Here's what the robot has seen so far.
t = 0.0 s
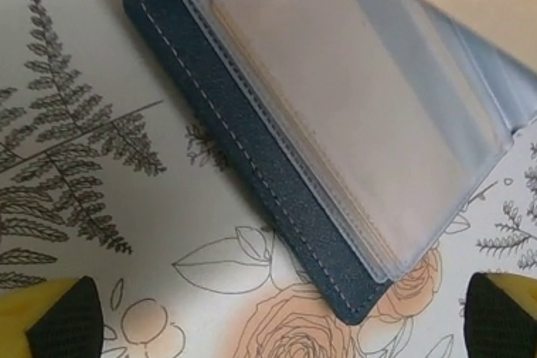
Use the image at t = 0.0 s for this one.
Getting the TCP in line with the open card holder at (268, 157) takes 0.3 cm to the left and 0.1 cm up.
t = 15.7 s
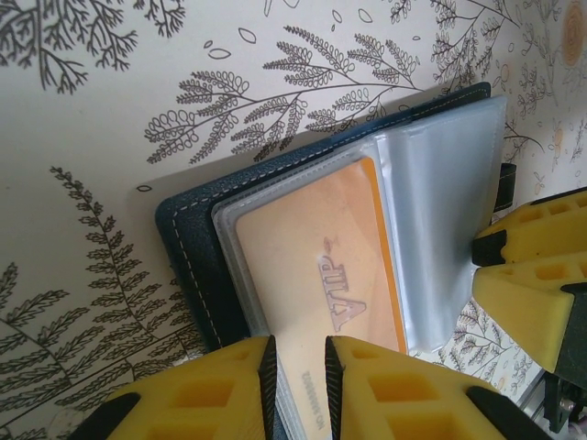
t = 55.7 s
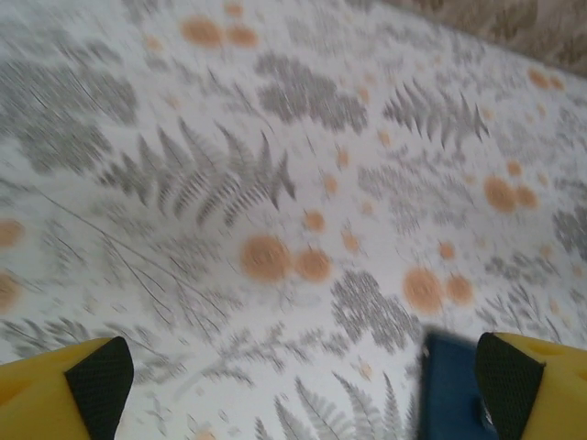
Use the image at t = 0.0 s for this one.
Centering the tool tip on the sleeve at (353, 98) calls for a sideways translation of 1.9 cm to the right.
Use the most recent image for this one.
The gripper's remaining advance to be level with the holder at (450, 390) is 12.4 cm.
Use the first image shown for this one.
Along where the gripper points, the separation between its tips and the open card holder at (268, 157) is 4.5 cm.
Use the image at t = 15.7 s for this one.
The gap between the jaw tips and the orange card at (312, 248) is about 3.0 cm.
